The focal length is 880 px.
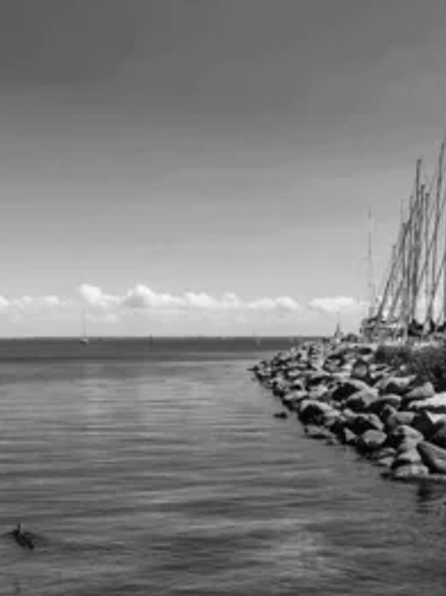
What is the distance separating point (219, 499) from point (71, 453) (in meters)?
11.7

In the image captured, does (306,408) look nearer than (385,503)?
No

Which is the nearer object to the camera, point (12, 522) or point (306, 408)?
point (12, 522)

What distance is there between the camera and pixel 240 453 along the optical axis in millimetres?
33294

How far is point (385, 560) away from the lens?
16.6 metres

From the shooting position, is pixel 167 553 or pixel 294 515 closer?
pixel 167 553

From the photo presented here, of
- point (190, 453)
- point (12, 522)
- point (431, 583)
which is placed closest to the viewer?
point (431, 583)

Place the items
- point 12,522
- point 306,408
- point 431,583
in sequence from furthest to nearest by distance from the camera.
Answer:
1. point 306,408
2. point 12,522
3. point 431,583

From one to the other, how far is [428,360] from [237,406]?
650 inches

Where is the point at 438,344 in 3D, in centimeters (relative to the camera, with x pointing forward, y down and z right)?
(4874, 269, 1217)

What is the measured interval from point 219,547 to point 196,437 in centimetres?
2114

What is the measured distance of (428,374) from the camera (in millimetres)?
43216

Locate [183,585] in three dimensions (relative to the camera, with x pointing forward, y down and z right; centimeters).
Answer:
(1511, 509, -71)

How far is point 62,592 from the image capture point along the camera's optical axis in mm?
14841

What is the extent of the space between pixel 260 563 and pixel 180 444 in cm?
2026

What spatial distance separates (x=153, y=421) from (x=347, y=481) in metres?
22.4

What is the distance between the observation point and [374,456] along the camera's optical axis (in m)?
31.0

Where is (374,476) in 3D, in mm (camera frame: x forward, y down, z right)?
(27171, 5706, 4810)

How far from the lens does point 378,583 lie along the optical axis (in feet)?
49.4

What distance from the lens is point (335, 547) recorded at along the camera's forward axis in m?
17.8

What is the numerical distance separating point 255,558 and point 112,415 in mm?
36107

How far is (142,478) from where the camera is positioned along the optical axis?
27758 mm

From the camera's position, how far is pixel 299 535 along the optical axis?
1901 centimetres
